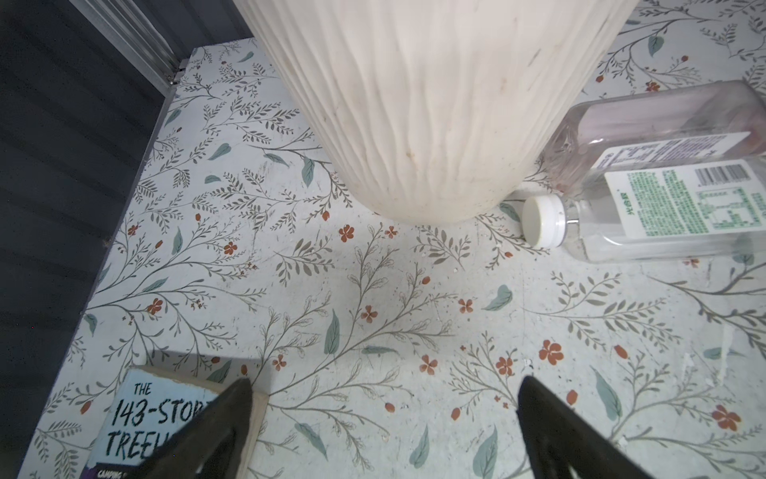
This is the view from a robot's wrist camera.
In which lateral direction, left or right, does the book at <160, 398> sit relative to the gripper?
Left, that's it.
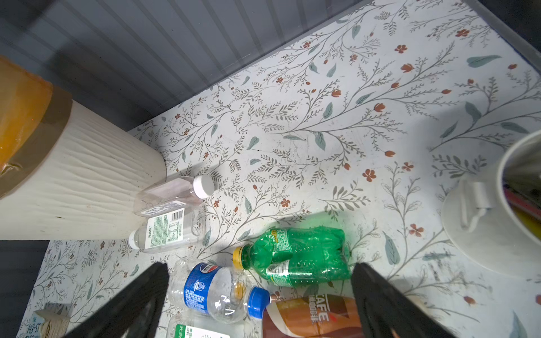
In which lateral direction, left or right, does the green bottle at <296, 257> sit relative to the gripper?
Right, that's it.
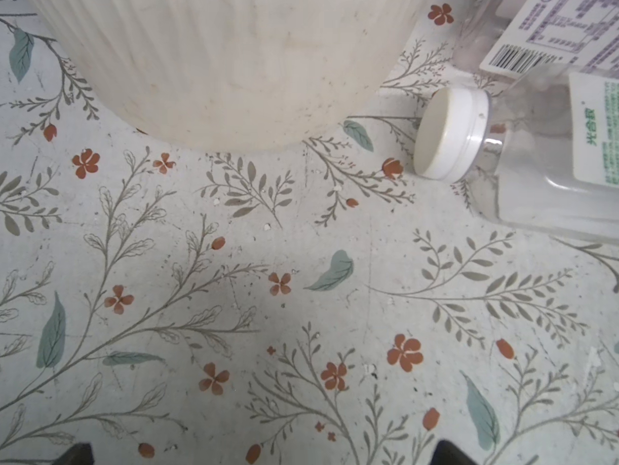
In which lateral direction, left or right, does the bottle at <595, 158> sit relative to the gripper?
Right, that's it.
